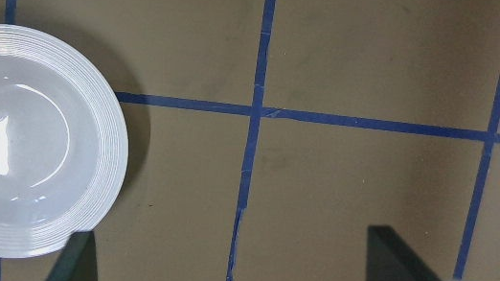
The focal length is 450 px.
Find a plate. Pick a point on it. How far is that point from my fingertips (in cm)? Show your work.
Where the fingertips would meet: pixel (228, 238), depth ≈ 16.0 cm
Plate: pixel (7, 135), depth ≈ 43.5 cm
Ahead = object depth − fingertip depth = 43.5 − 16.0 = 27.5 cm
Right of the fingertips ≈ -19.5 cm
Down from the fingertips ≈ -0.1 cm
Straight-line distance = √(ahead² + right² + down²) = √(27.5² + (-19.5)² + (-0.1)²) = 33.7 cm
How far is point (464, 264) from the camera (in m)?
0.465
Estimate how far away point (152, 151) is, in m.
0.445
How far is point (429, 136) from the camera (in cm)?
44.3
